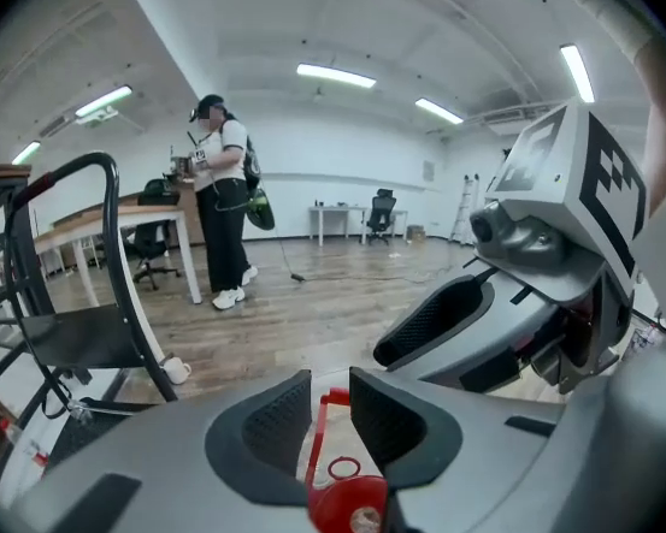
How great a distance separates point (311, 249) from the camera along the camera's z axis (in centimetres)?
313.6

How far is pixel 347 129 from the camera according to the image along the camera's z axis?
361.8 centimetres

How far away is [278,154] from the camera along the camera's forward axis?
134.46 inches

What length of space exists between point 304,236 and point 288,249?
3.978ft

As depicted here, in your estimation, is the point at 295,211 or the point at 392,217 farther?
the point at 392,217

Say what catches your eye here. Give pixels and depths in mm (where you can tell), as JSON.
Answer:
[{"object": "person", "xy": [222, 199], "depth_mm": 1072}, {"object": "table", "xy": [140, 219]}]

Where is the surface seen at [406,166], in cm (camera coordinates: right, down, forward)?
(190.8, -262.6, 433.2)

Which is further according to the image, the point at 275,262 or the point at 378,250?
the point at 378,250

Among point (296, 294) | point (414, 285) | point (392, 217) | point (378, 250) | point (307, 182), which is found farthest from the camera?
point (392, 217)

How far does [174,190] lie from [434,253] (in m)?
3.979

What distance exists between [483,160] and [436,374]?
5.735 m

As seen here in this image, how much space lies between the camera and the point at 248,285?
1.611 m

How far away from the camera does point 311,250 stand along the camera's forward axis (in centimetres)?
302.6

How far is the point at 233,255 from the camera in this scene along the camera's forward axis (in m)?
1.213

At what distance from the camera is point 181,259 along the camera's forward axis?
256.0 centimetres

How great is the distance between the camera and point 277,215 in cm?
389.1

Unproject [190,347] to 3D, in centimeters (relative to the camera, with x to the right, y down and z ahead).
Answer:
(-78.1, 43.3, 79.2)

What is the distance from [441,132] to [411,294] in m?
5.177
